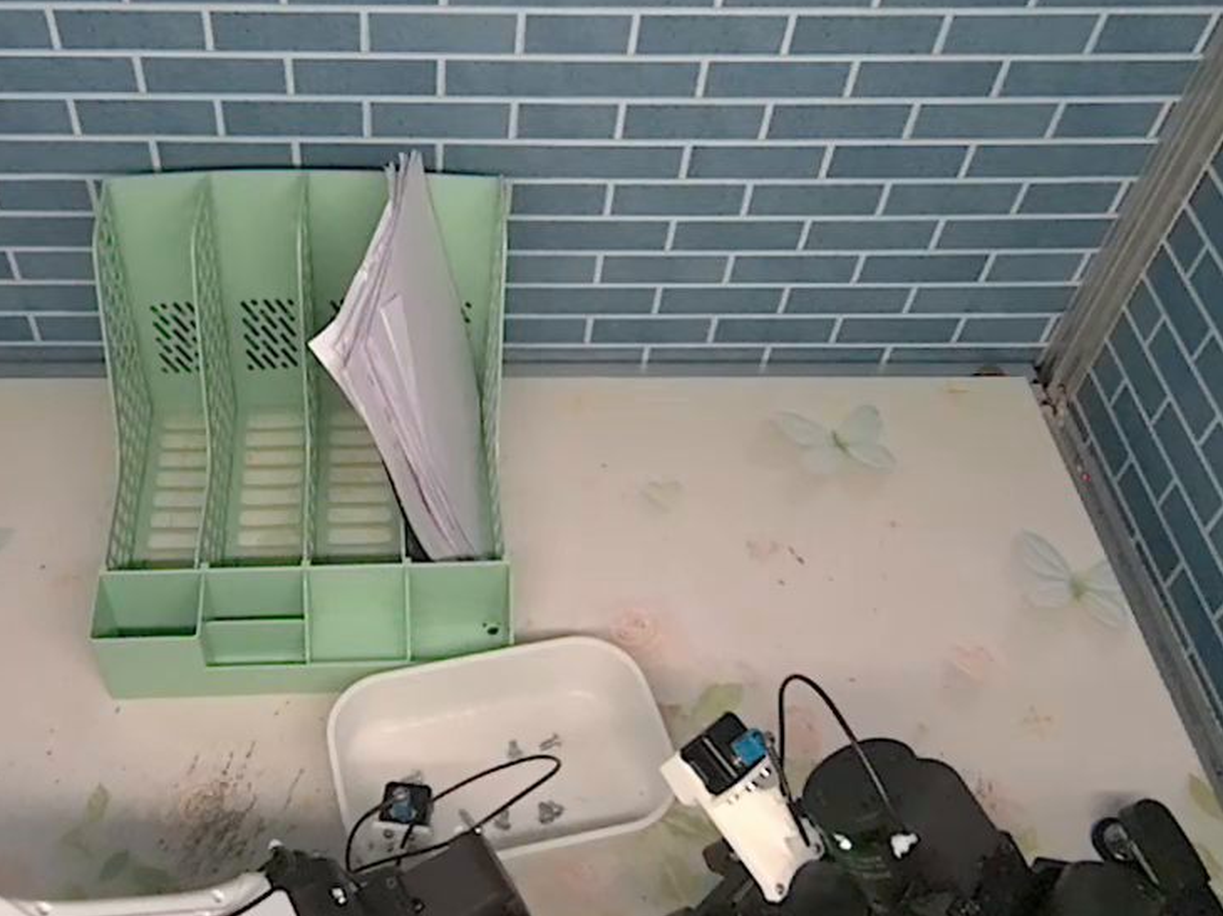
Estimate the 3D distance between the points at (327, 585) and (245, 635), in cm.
7.6
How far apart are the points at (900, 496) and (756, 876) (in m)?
0.603
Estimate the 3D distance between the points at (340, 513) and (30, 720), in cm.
31.8
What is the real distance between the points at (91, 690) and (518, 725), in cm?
34.9
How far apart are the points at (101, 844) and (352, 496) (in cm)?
37.5
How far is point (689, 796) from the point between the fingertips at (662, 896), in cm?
10.4
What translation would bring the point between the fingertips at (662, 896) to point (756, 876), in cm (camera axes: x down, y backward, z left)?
-4.2, 9.2, -3.2
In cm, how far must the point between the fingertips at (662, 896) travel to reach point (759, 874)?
10.7
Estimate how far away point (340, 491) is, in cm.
113.1
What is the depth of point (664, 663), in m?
1.024
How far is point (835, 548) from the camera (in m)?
1.107
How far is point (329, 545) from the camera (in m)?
1.098
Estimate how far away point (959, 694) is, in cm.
102.1
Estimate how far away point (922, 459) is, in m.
1.173
